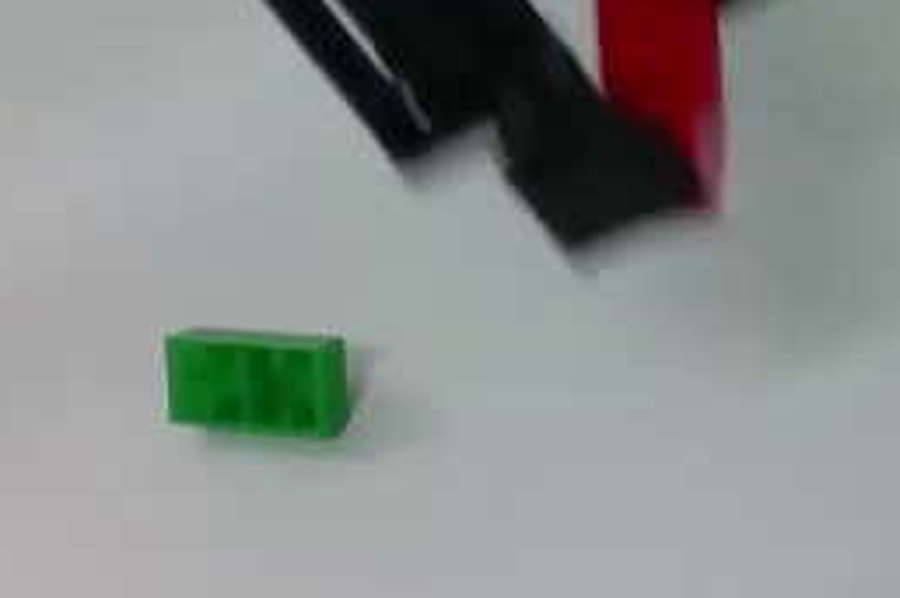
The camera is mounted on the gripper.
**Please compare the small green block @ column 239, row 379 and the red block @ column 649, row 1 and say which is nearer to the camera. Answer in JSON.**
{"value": "red block"}

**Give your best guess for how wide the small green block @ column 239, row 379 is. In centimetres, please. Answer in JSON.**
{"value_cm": 1.7}

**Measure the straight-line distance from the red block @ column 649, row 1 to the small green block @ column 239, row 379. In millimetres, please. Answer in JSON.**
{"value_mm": 113}

